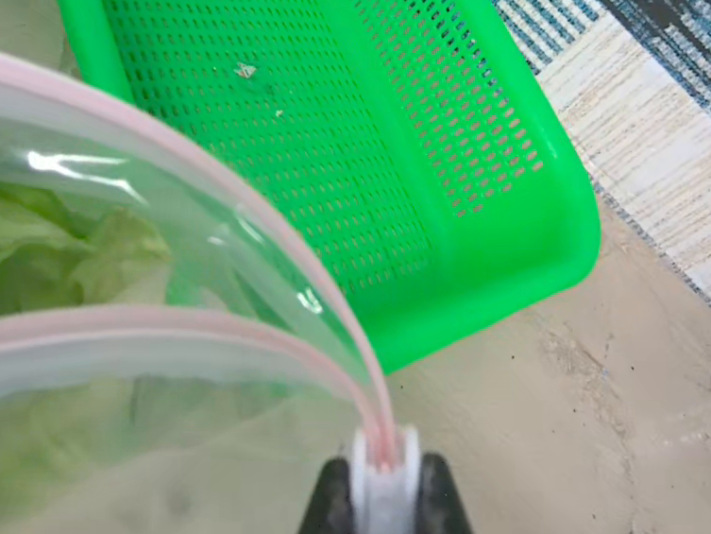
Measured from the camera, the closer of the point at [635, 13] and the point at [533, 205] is the point at [533, 205].
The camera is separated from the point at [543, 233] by 37.0 centimeters.
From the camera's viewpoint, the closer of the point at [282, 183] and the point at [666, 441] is the point at [282, 183].
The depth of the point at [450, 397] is 38.7 centimeters.
